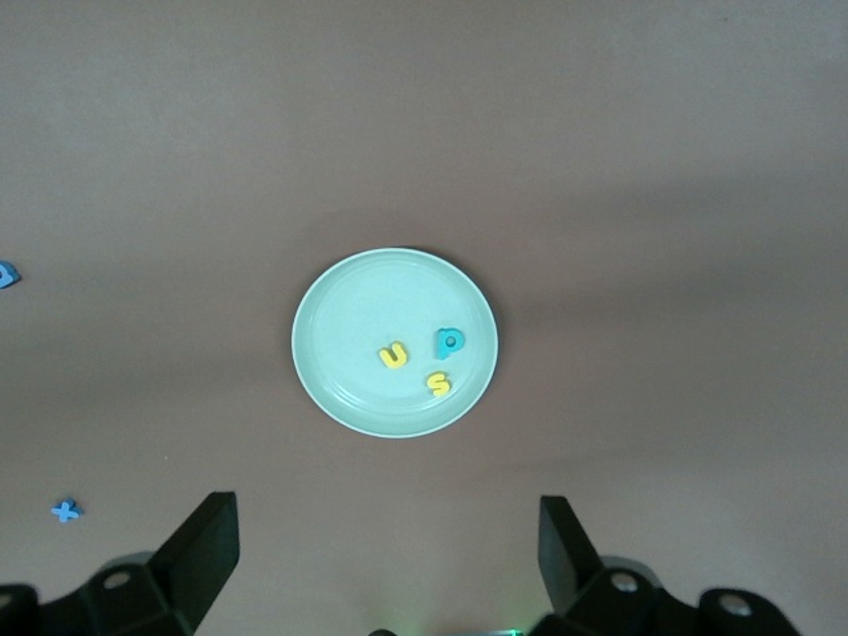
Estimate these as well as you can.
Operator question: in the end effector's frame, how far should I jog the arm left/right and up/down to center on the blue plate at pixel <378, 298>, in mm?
33 millimetres left, then 41 millimetres up.
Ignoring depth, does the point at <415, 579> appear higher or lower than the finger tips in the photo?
Lower.
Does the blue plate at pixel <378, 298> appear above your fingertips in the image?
Yes.
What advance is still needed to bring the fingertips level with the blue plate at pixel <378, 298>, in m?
~0.340 metres.
